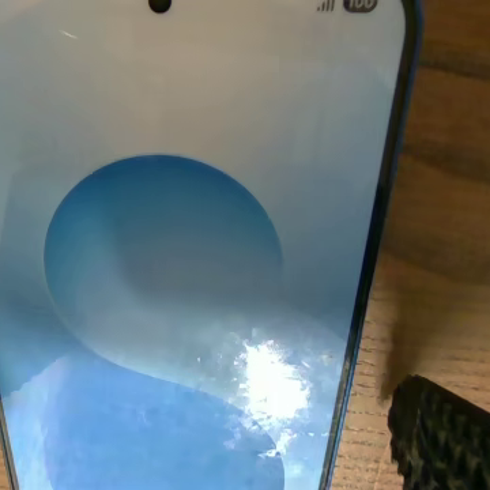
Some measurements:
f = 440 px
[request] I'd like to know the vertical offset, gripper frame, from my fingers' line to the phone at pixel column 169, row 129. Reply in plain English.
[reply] 5.8 cm up.
